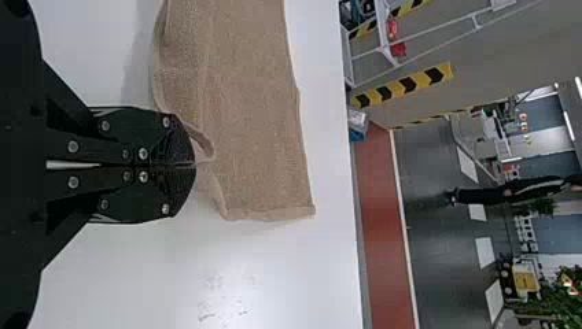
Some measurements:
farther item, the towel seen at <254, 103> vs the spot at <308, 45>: The spot at <308, 45>.
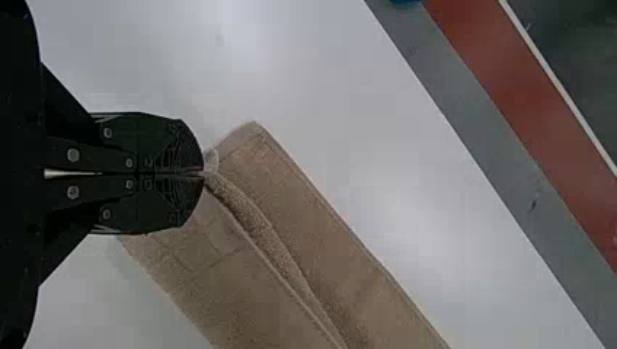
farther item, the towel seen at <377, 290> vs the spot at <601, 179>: The spot at <601, 179>.
